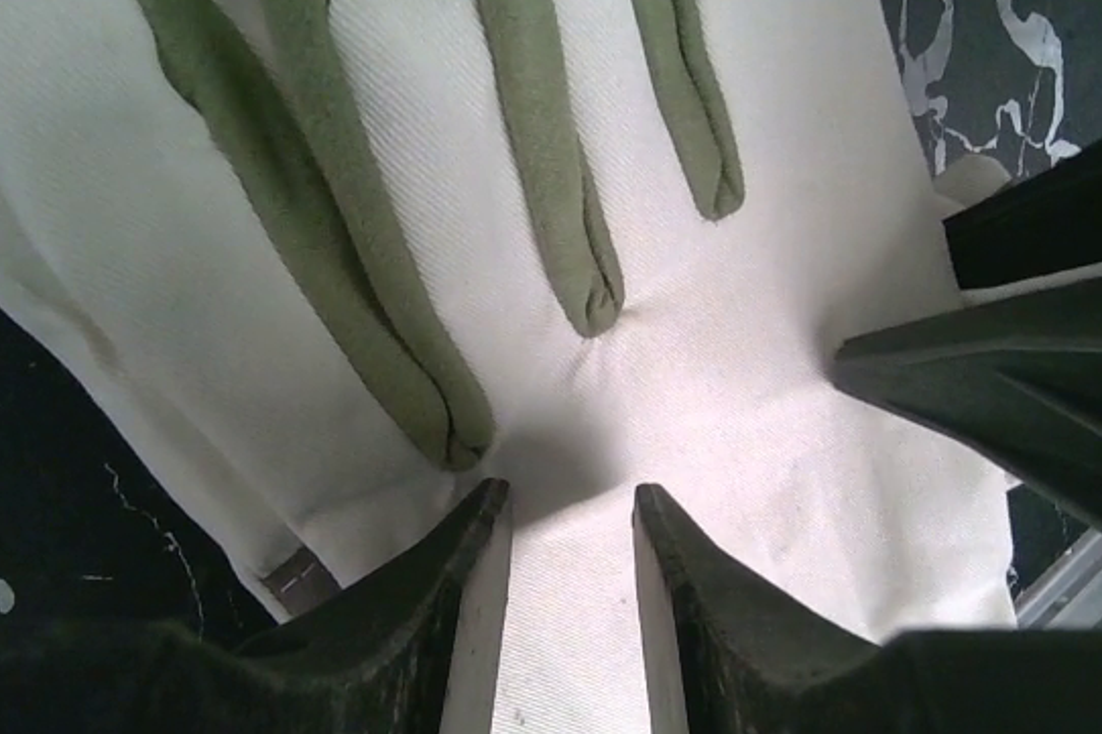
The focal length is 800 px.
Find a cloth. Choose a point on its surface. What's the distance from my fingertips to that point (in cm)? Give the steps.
Where the fingertips would meet: at (570, 499), depth: about 14.9 cm
Cloth: at (700, 393), depth: about 15.4 cm
Ahead = object depth - fingertip depth = 15.4 - 14.9 = 0.5 cm
Right of the fingertips: about 2.5 cm
Down from the fingertips: about -2.0 cm
Distance = sqrt(ahead^2 + right^2 + down^2) = sqrt(0.5^2 + 2.5^2 + (-2.0)^2) = 3.2 cm
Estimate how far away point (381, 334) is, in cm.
11.9
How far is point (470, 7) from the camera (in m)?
0.110
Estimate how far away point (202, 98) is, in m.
0.101
